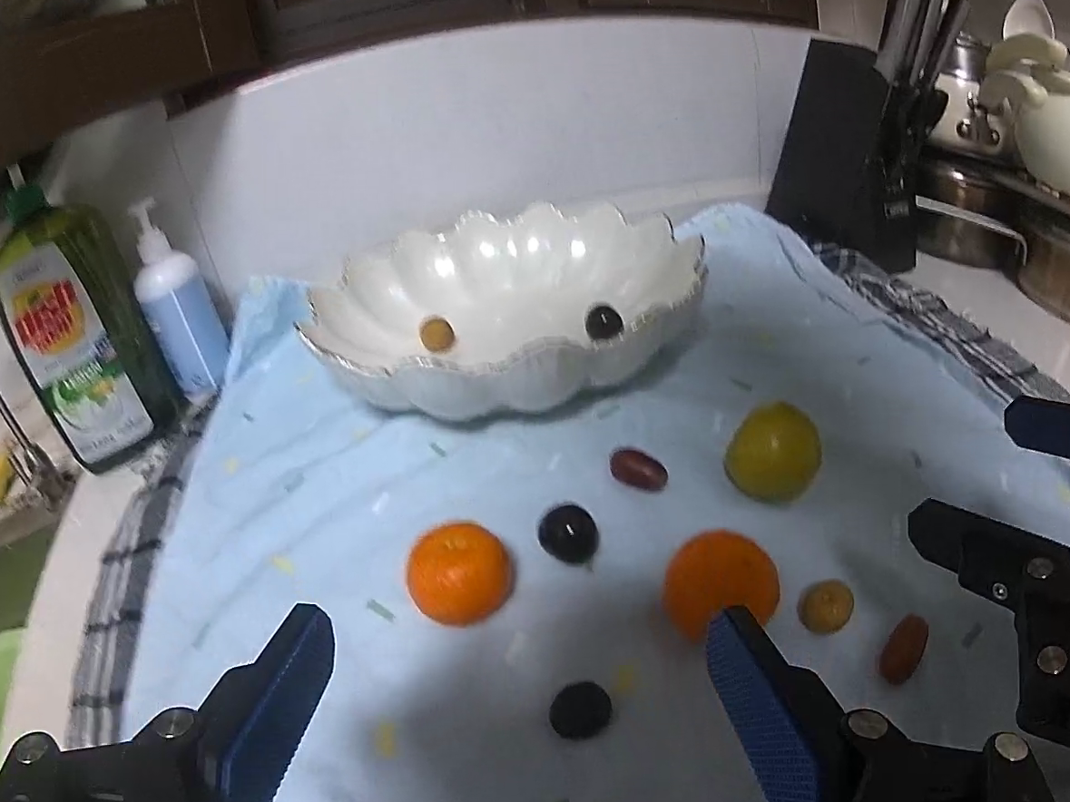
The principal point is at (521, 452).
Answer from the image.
how far is the green dish soap bottle from the camera along each axis (x right, y down, z forward)? give three numbers in cm.
-33.0, -9.1, 32.2

